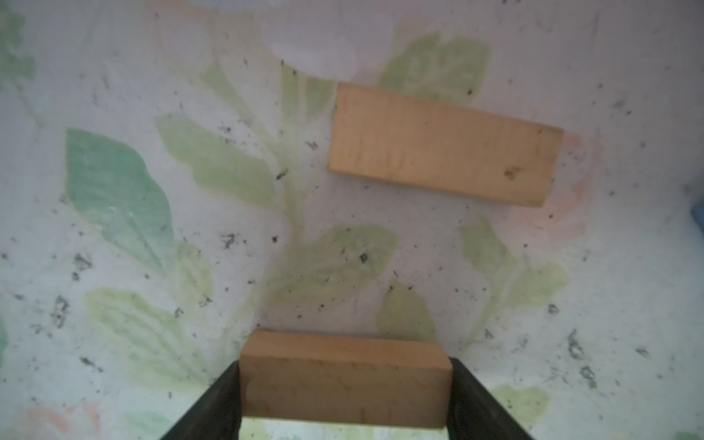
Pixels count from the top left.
So is the tan wooden plank seen at (345, 384) further from the camera than 17 centimeters, would you say? (Y/N)

N

Distance of the spot at pixel (603, 212) relative to the tan wooden plank seen at (345, 384)? Answer in a sentence.

The tan wooden plank seen at (345, 384) and the spot at pixel (603, 212) sit about 12.0 centimeters from each other.

camera to the spot at pixel (633, 285) distance pls
Answer in a sentence.

The distance between the lens and the spot at pixel (633, 285) is 10.7 centimeters.

Which is nearer in depth, the spot at pixel (143, 357) or the spot at pixel (225, 412)? Answer in a sentence.

Between the spot at pixel (143, 357) and the spot at pixel (225, 412), the lens is nearest to the spot at pixel (225, 412).

camera to the spot at pixel (151, 69) distance pls
Answer in a sentence.

Seen from the camera, the spot at pixel (151, 69) lies at a depth of 8.3 centimeters.

